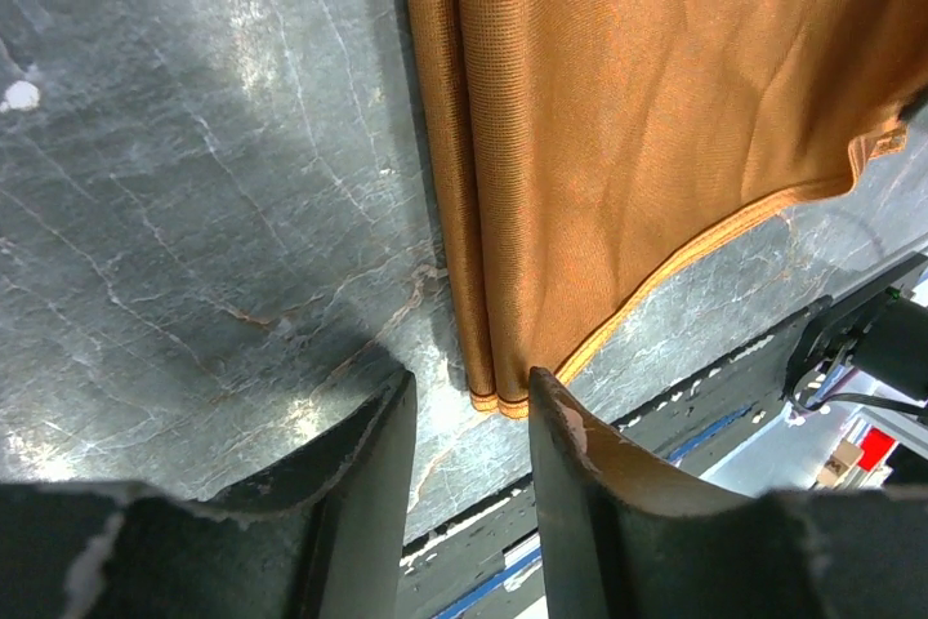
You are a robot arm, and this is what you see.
* **the cloth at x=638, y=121 camera distance (m):** 0.151
* **sideways offset of the cloth from fingertips (m):** right: 0.047
